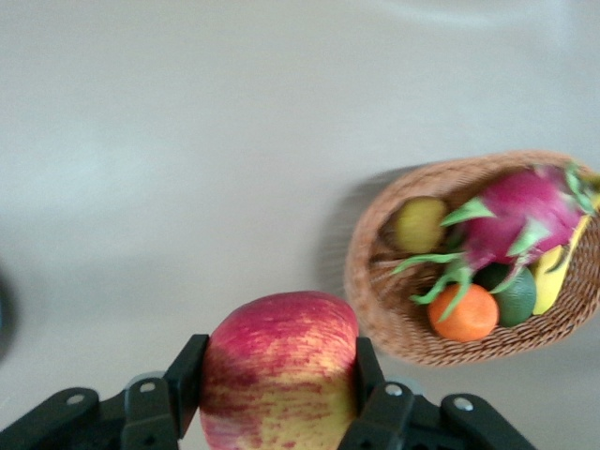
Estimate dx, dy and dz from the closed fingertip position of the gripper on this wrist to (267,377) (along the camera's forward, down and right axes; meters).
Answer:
(-0.039, -0.011, -0.002)

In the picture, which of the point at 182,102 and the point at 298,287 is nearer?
the point at 182,102

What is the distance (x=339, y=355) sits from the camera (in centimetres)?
13.4

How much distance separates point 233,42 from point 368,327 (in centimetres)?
36.1

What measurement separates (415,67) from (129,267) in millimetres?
424

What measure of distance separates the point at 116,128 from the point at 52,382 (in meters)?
0.318

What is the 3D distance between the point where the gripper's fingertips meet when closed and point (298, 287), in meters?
0.299

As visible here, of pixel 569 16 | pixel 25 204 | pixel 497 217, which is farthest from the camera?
pixel 569 16

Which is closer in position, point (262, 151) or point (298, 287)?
point (262, 151)

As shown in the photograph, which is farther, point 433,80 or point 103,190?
point 433,80

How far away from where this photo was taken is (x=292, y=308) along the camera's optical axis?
142 mm

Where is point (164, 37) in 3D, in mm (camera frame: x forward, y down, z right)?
(406, -215, -156)

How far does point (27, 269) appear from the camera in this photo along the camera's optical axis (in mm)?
422

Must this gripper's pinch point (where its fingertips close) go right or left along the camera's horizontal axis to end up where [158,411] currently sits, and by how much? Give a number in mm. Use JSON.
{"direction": "left", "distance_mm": 29}

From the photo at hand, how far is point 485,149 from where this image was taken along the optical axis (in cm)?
46.6

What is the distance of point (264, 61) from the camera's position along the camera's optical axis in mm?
422

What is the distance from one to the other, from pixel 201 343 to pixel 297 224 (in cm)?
31.1

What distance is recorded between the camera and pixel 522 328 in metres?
0.458

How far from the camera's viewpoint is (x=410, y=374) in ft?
1.632

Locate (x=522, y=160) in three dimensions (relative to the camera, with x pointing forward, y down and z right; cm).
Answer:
(40.2, -7.6, 24.5)

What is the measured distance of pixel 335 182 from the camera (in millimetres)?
450

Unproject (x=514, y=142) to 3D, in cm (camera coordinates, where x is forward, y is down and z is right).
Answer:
(47.0, -11.2, 27.5)

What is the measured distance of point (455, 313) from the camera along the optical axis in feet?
1.345

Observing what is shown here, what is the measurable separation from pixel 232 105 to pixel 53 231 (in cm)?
25.4

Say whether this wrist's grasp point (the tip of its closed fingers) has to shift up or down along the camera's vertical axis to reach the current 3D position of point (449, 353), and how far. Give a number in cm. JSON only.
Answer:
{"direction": "down", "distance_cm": 8.9}

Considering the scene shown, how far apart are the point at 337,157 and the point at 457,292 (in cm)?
20.9

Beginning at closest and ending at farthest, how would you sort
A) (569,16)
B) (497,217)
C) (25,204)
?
(497,217) → (25,204) → (569,16)
